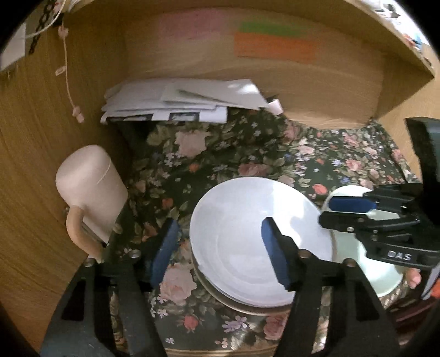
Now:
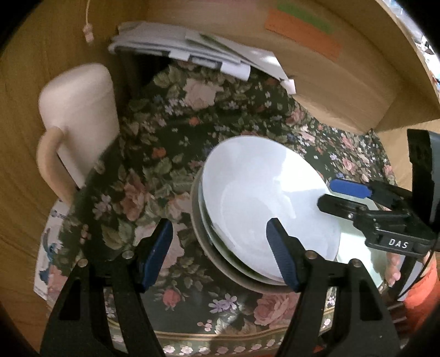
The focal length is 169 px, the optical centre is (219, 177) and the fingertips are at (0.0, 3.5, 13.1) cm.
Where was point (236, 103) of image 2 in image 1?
[226, 142]
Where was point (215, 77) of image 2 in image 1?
[199, 125]
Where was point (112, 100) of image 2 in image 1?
[115, 173]
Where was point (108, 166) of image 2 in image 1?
[125, 225]
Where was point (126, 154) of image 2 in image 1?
[138, 212]
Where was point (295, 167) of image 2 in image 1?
[283, 195]
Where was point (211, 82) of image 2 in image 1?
[197, 130]
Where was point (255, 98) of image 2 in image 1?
[243, 132]
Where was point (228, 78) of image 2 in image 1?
[211, 123]
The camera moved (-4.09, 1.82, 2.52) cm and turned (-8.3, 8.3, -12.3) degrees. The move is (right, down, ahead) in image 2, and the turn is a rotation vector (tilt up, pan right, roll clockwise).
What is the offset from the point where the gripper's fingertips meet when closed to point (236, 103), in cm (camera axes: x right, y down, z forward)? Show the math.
Same point in image 1: (226, 142)
Lens distortion: small
Corrected for the turn = (226, 142) rotated by (8.3, -8.3, 12.3) degrees = (212, 115)
Disparity in x = 212 - 236 = -24 px
Pixels from centre = 212 - 219 = -7 px
Depth = (focal length * move right - pixels from centre * move ahead) / disparity = (169 * (-4.09) - (-7) * 2.52) / (-24) = (-691.21 - (-17.64)) / (-24) = -673.57 / (-24) = 28.1 cm
Right of the camera ~ 3.0 cm
Down from the camera ~ -13.2 cm
Offset = (right, down, depth) - fingertips = (3.0, -13.2, 28.1) - (0.0, 3.5, 13.1) = (3.0, -16.7, 15.0) cm
Is that point where the fingertips would close? no
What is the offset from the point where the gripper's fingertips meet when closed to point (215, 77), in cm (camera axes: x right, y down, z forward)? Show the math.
Same point in image 1: (199, 125)
Lens distortion: significant, but it mostly cancels in the depth
Corrected for the turn = (199, 125) rotated by (8.3, -8.3, 12.3) degrees = (187, 89)
Disparity in x = 187 - 215 = -28 px
Pixels from centre = 187 - 219 = -32 px
Depth = (focal length * move right - pixels from centre * move ahead) / disparity = (169 * (-4.09) - (-32) * 2.52) / (-28) = (-691.21 - (-80.64)) / (-28) = -610.57 / (-28) = 21.8 cm
Right of the camera ~ -0.6 cm
Down from the camera ~ -14.7 cm
Offset = (right, down, depth) - fingertips = (-0.6, -14.7, 21.8) - (0.0, 3.5, 13.1) = (-0.6, -18.2, 8.7) cm
Is that point where the fingertips would close? no
